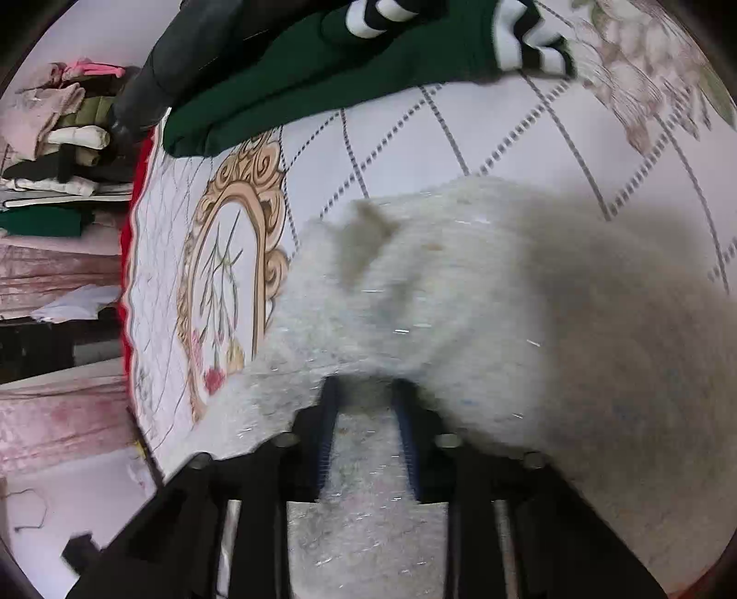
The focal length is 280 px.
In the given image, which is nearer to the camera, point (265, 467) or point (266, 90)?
point (265, 467)

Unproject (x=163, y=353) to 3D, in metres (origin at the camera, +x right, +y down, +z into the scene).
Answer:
(-0.328, 0.067, 0.371)

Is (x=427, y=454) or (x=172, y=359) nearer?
(x=427, y=454)

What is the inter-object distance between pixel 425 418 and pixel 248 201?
21.9 centimetres

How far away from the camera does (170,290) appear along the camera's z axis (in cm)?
33.2

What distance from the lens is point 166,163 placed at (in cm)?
35.4

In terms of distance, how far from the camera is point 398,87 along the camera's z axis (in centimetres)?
13.0

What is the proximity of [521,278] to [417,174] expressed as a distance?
0.08 metres

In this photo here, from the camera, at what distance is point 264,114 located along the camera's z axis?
0.17 metres

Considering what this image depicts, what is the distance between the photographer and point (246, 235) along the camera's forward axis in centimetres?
22.0

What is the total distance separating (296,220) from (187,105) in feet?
0.59

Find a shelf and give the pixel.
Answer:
(60, 138)

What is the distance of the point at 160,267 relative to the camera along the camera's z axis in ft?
1.18

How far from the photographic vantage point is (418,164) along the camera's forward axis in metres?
0.14

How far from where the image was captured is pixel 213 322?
26.1cm

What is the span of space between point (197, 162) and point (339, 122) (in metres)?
0.24

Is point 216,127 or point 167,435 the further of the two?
point 167,435

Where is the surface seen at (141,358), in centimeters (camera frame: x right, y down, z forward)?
(-48.4, 10.0, 46.5)
